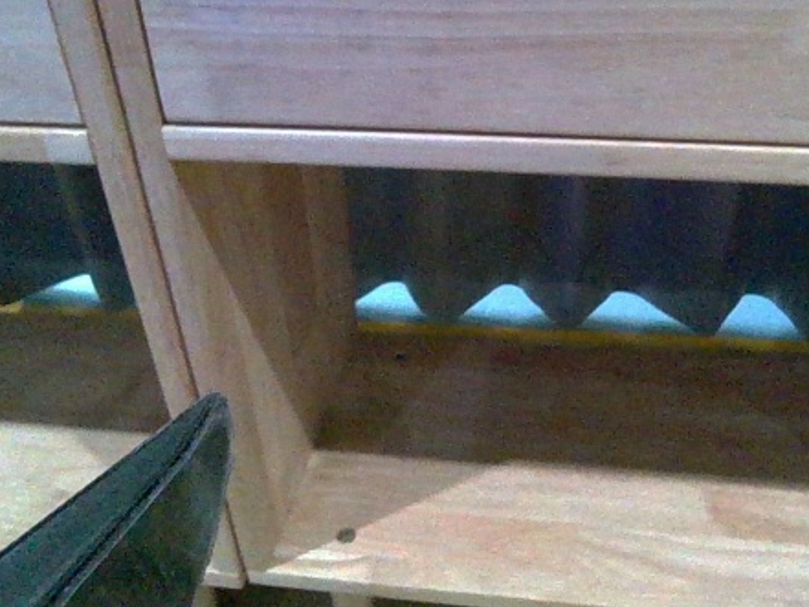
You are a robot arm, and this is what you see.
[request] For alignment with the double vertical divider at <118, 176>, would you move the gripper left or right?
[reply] left
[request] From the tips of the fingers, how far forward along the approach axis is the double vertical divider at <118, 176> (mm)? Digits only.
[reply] 265
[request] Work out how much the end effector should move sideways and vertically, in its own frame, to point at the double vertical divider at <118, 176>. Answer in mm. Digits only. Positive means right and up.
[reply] -185, -80
